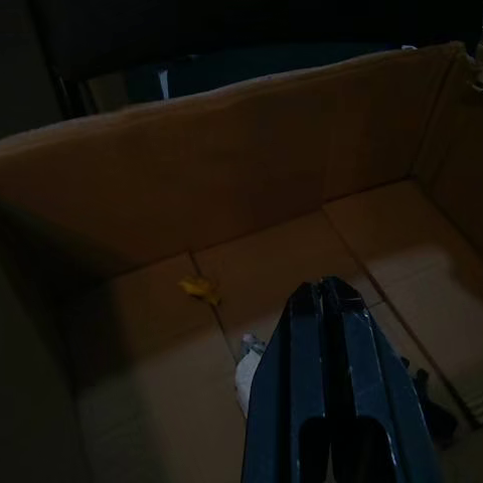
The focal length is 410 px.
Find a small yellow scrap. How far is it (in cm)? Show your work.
Pixel: (200, 287)
Opposite edges: (182, 279), (220, 297)
Apparent span = sqrt((220 - 182)^2 + (297 - 279)^2) = 42 px
Actual span: about 3.8 cm
Depth = focal length * actual span / apparent span = 410 * 3.8 / 42 = 37.1 cm
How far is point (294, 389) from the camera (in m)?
0.070
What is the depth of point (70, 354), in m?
0.353
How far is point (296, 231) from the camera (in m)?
0.448
